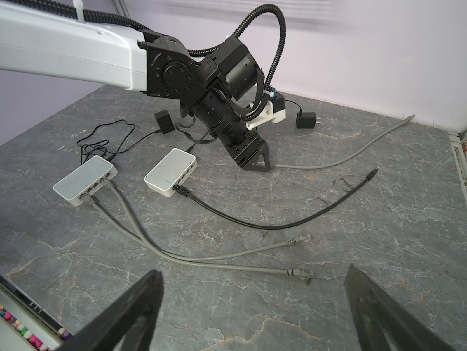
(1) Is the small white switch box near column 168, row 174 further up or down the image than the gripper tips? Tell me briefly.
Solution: The small white switch box near column 168, row 174 is further up in the image.
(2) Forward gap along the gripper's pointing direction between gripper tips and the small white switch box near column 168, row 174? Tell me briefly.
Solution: About 318 millimetres.
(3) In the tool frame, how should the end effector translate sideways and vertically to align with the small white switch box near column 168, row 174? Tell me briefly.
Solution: The gripper should go 183 millimetres left and 117 millimetres down.
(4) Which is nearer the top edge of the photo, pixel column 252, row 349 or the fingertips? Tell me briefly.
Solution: The fingertips are nearer the top of the photo than pixel column 252, row 349.
